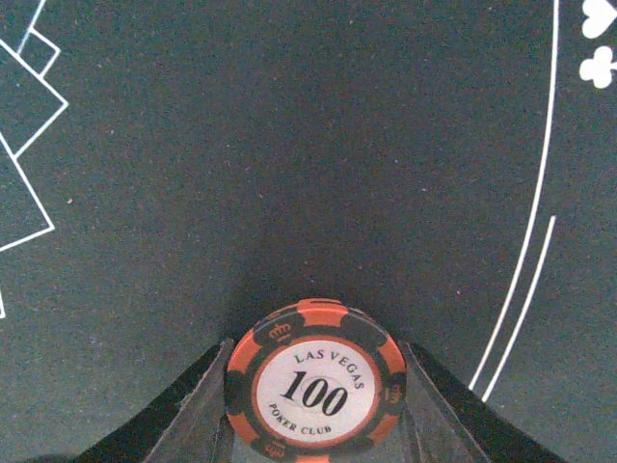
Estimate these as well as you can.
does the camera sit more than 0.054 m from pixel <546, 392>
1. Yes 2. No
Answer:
1. Yes
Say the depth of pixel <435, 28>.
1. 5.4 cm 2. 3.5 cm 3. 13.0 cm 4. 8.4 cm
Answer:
4. 8.4 cm
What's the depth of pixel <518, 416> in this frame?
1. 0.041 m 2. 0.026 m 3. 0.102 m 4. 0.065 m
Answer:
3. 0.102 m
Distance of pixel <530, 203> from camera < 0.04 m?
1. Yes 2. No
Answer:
2. No
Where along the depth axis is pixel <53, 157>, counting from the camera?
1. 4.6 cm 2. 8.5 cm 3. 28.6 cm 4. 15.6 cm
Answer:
2. 8.5 cm
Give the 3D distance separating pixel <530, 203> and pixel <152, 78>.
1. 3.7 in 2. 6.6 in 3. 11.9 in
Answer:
1. 3.7 in
